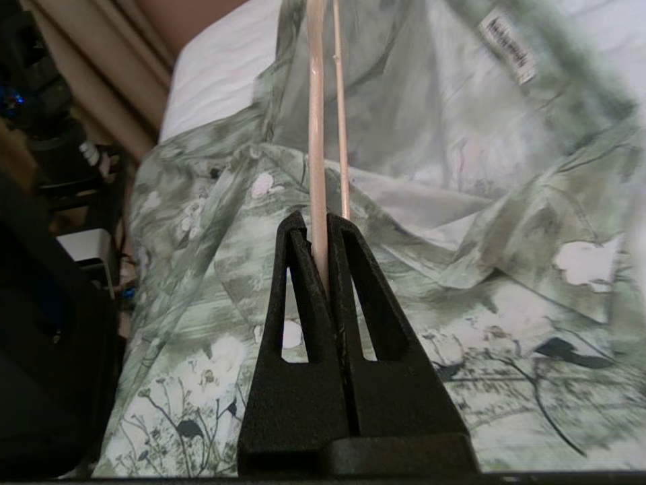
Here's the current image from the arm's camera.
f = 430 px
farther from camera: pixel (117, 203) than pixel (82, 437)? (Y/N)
Y
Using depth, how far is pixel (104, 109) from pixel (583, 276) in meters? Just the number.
1.157
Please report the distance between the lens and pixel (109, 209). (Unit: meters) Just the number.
0.589
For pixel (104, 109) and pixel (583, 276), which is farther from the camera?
pixel (104, 109)
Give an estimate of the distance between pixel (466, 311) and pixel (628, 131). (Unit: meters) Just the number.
0.143
